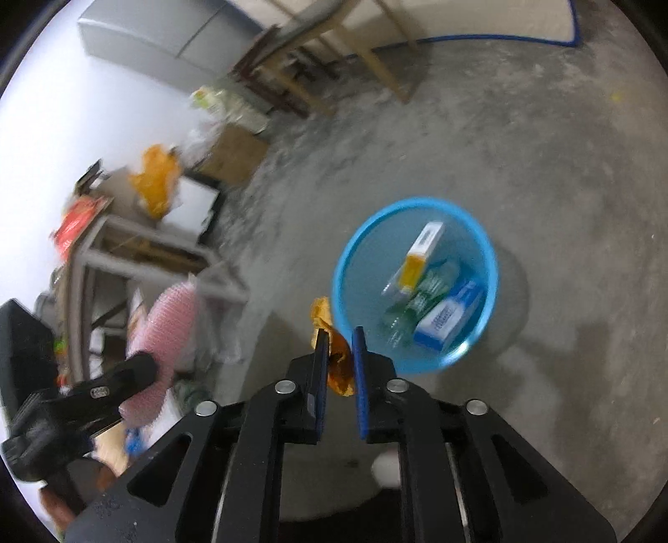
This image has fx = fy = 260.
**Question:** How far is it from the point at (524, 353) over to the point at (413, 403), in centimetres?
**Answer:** They're about 46.5 cm apart.

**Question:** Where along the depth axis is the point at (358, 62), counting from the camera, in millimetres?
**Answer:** About 955 mm.

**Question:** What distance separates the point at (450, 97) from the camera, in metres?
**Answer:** It's roughly 0.602 m from the lens.

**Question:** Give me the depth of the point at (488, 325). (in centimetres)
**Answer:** Estimated at 44.2 cm.

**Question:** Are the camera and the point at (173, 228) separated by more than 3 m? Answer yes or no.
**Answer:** No

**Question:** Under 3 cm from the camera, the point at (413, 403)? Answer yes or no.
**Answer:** No

